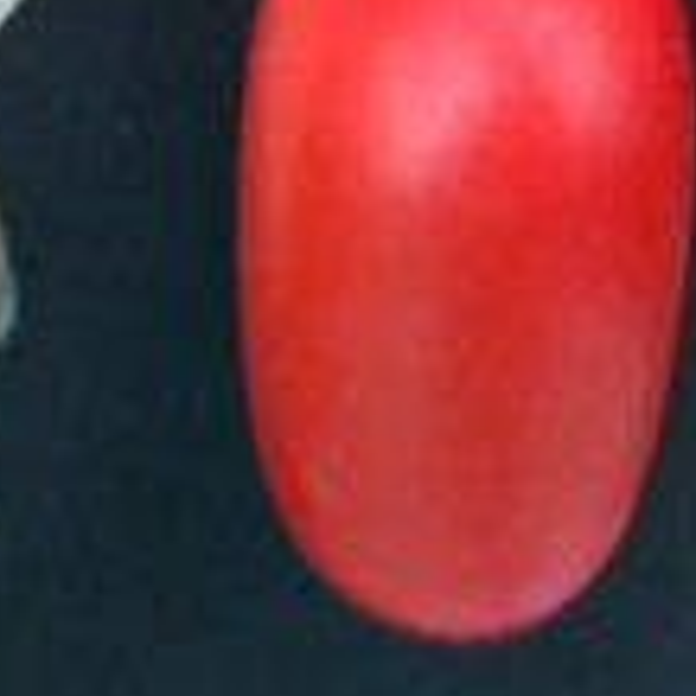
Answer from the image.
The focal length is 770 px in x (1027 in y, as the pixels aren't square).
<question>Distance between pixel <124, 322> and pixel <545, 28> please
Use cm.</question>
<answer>6.9 cm.</answer>
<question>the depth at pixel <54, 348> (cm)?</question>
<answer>11.9 cm.</answer>
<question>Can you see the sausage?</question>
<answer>Yes.</answer>
